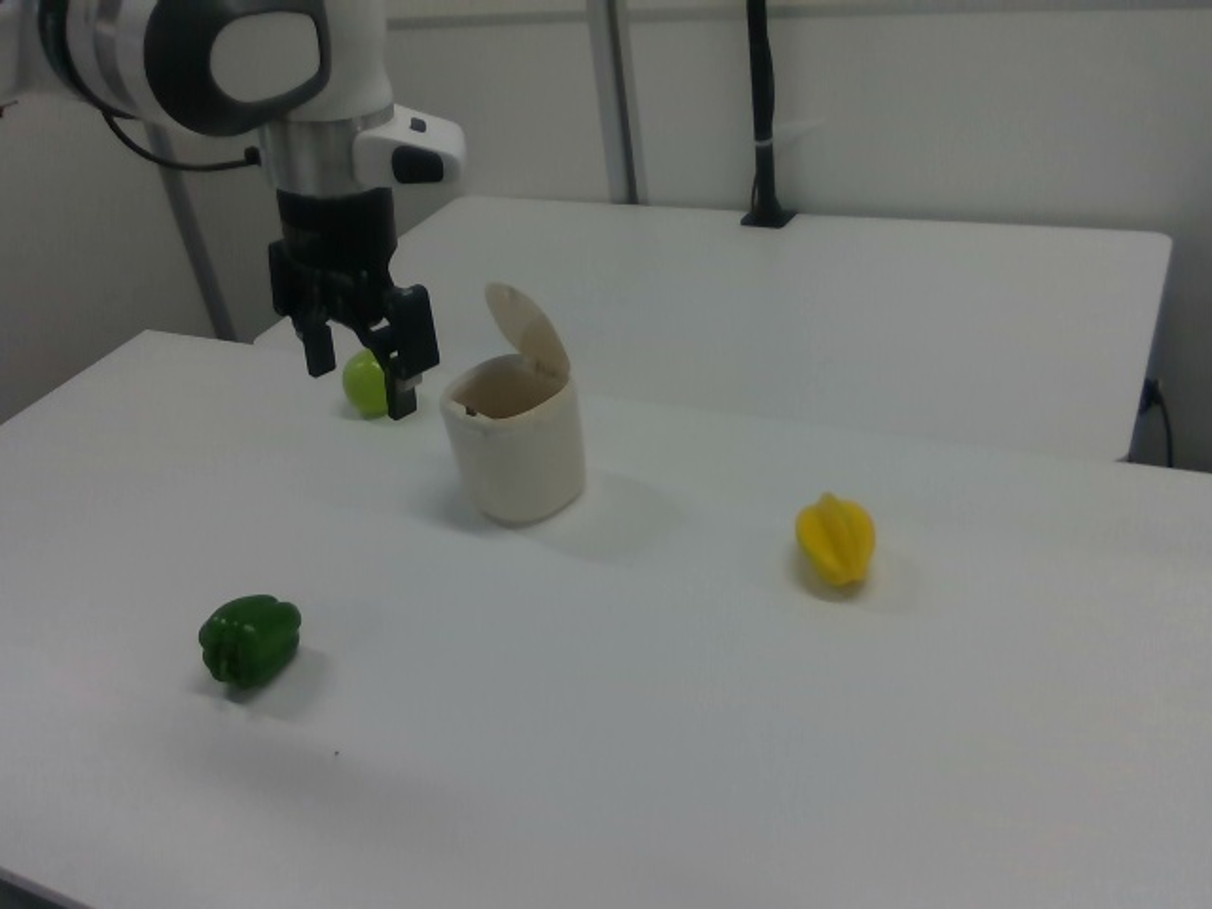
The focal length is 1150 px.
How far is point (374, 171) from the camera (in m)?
0.724
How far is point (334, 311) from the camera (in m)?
0.810
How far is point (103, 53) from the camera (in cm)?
61.6
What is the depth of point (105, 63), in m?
0.619
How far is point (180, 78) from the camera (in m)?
0.604
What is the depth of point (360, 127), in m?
0.710
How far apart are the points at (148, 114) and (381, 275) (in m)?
0.187
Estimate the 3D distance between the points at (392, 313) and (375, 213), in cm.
6.6
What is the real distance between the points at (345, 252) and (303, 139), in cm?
8.0
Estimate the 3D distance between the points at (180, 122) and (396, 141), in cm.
13.9
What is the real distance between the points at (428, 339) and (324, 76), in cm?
18.7
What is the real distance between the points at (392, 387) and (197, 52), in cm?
27.1
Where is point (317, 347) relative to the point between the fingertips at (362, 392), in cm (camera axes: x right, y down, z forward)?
-3.6, -3.4, 0.8
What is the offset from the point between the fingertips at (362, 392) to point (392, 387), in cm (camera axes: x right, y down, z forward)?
3.1, -0.1, -4.8
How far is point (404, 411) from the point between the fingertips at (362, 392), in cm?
5.7
